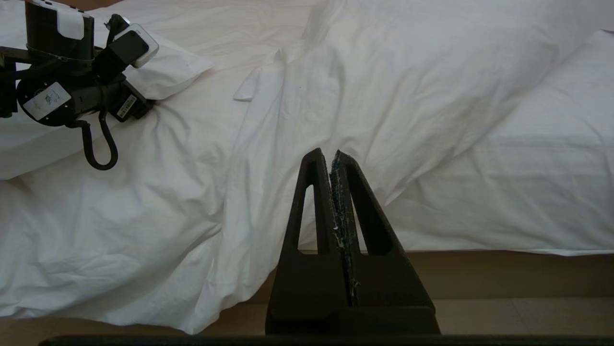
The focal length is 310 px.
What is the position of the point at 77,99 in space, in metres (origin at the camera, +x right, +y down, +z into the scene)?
(-0.249, -0.080, 0.333)

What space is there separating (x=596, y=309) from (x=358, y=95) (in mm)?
888

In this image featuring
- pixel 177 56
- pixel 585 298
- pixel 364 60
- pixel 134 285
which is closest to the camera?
pixel 364 60

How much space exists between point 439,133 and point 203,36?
609 millimetres

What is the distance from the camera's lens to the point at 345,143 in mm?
385

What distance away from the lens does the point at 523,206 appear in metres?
0.503

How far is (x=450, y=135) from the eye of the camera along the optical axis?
0.408 metres

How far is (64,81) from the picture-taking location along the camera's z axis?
32.3cm

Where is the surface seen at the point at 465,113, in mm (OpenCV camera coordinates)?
(207, -79, 405)

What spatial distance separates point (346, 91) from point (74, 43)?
29.8cm

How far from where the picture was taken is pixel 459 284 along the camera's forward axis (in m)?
0.783

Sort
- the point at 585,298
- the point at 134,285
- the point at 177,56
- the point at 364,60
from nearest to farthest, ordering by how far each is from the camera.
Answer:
the point at 364,60, the point at 134,285, the point at 177,56, the point at 585,298

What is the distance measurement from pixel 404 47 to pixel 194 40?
51.6 cm

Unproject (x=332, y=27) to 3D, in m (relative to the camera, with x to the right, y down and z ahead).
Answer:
(0.036, -0.210, 0.444)

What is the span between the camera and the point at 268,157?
1.371ft

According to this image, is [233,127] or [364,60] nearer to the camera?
[364,60]

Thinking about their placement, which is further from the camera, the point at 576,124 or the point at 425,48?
the point at 576,124

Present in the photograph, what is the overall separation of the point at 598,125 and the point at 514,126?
140 millimetres

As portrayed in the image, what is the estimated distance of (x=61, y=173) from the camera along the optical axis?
0.446 m

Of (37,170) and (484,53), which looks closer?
(484,53)

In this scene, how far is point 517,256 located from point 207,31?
3.016ft

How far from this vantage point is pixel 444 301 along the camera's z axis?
82.7 cm

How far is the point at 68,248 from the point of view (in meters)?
0.415
